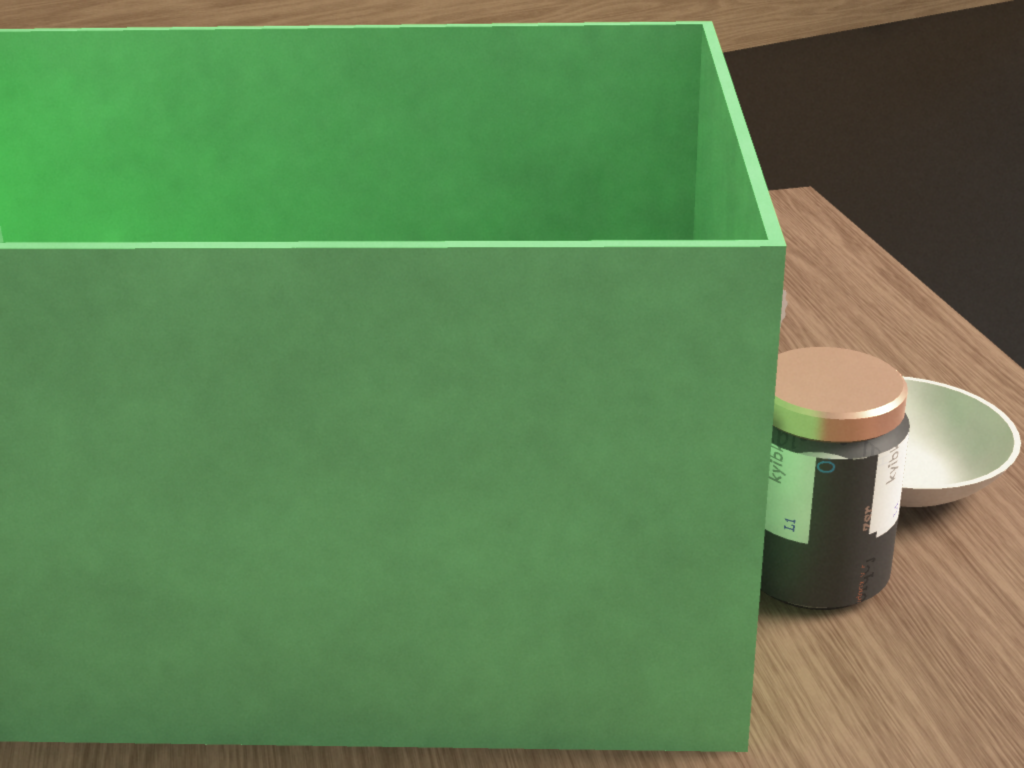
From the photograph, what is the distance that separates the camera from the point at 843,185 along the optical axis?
3.575m

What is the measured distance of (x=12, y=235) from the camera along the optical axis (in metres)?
0.795

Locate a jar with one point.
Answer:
(833,477)

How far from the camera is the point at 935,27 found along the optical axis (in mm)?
4937

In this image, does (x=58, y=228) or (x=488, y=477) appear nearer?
(x=488, y=477)

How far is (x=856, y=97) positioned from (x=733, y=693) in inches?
154.57

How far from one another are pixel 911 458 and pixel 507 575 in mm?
313

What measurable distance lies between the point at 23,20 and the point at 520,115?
320.8 cm

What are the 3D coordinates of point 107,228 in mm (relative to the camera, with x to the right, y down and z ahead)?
(-228, -88, 790)

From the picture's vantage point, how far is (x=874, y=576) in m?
0.639

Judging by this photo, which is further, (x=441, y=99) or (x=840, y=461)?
(x=441, y=99)

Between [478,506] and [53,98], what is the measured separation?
1.279 feet

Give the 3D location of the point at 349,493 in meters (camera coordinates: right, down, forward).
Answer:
(-0.060, 0.040, 0.516)

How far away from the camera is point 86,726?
1.888 feet

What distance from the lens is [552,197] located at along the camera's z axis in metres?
0.770

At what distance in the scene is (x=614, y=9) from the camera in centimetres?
443.5

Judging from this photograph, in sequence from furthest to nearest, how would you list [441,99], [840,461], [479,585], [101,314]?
[441,99] → [840,461] → [479,585] → [101,314]

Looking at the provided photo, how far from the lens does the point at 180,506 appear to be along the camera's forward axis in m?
0.522
